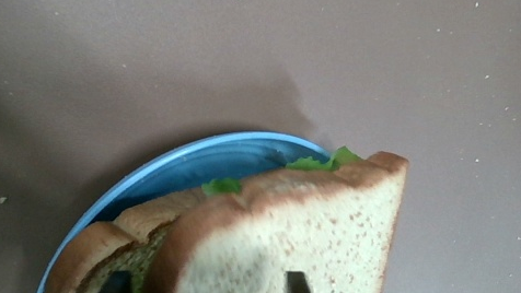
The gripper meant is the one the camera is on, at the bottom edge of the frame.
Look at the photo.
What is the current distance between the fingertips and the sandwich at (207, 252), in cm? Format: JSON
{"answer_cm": 3.0}
